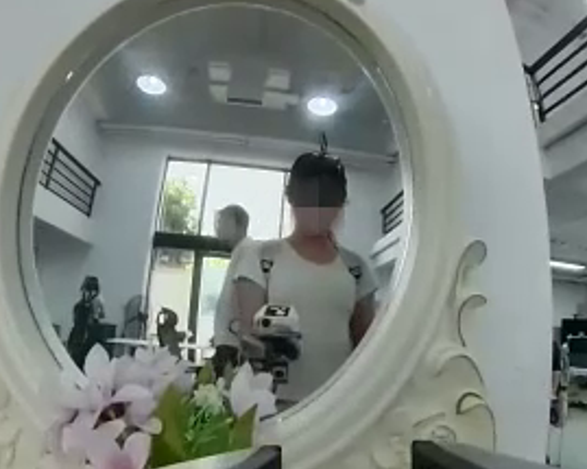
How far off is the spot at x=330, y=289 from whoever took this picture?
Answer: 13.6 inches.
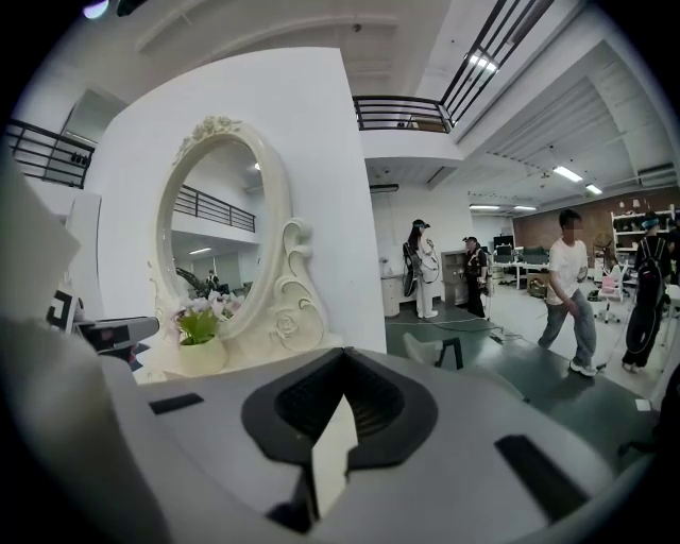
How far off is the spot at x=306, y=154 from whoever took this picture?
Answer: 14.7 inches.
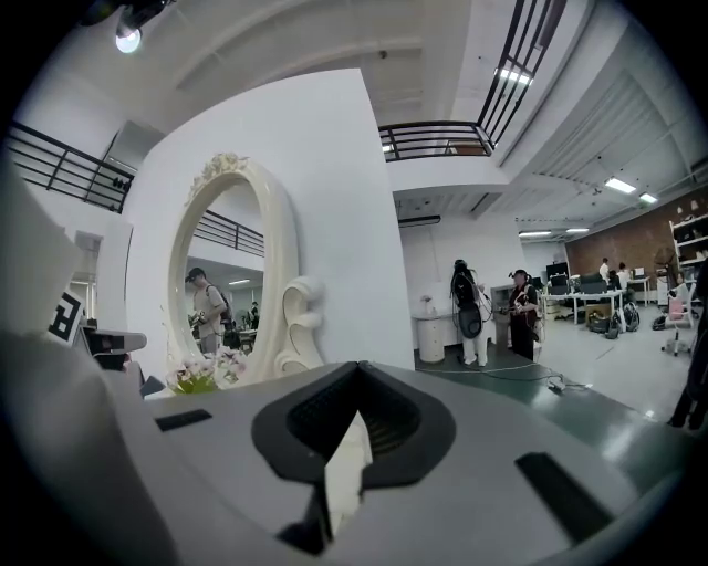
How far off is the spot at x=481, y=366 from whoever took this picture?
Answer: 75.9 inches.
